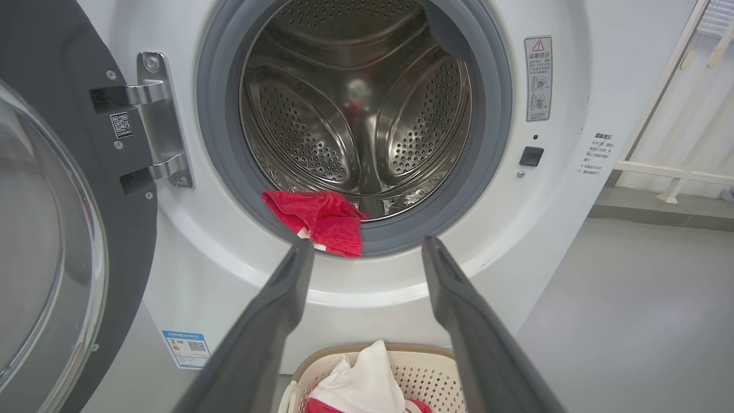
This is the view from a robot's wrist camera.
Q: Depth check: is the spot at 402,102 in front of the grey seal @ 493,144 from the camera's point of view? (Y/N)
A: N
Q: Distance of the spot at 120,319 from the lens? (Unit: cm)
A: About 26cm from the camera.
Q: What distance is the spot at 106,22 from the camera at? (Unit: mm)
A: The depth is 225mm.
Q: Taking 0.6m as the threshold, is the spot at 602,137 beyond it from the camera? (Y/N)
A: N
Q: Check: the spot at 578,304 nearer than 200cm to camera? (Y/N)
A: Y
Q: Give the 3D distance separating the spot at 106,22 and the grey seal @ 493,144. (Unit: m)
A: About 0.38m, straight-line.
